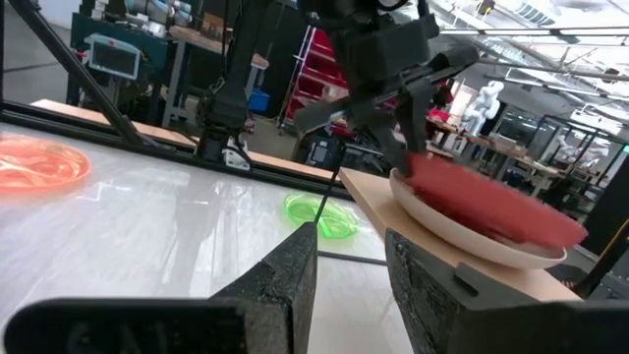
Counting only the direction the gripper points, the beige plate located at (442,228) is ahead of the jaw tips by 15.6 cm.
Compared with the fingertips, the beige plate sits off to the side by 10.3 cm right.
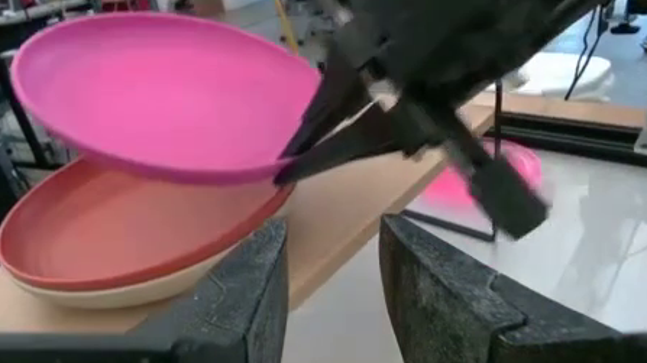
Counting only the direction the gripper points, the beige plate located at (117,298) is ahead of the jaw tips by 10.3 cm.
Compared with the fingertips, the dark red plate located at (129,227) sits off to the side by 11.5 cm left.
